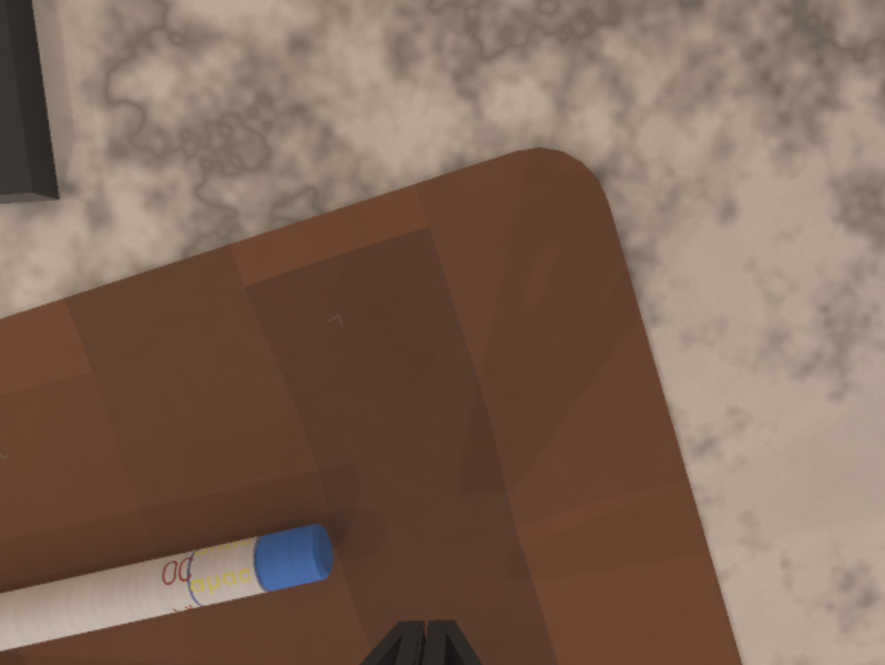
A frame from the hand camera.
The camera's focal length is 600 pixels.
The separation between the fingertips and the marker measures 5.9 cm.
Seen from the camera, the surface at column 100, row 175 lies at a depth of 13.3 cm.
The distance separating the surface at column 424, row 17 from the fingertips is 13.2 cm.
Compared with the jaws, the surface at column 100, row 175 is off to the left.
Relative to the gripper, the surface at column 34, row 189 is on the left.
